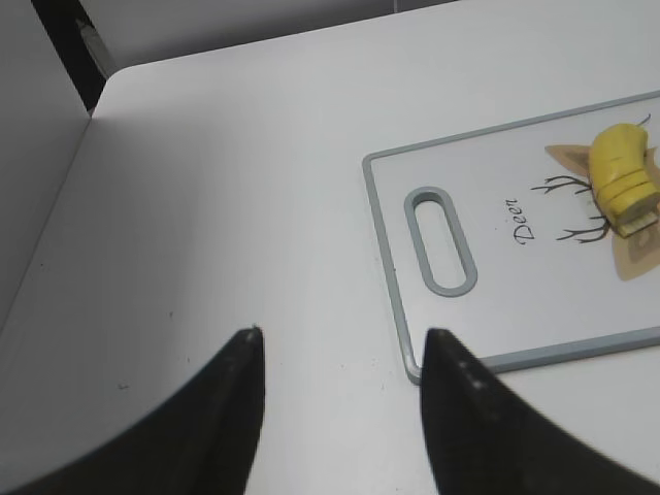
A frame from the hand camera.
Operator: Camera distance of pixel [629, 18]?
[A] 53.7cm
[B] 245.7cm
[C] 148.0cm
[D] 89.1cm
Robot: A
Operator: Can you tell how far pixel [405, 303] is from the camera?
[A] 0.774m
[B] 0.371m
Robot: B
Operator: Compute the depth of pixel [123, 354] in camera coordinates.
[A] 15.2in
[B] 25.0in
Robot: A
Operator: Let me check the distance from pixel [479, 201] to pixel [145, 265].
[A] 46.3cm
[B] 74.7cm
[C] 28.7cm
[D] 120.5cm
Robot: C
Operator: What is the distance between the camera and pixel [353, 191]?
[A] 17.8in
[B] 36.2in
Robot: A
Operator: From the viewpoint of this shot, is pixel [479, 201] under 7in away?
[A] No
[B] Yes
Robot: A
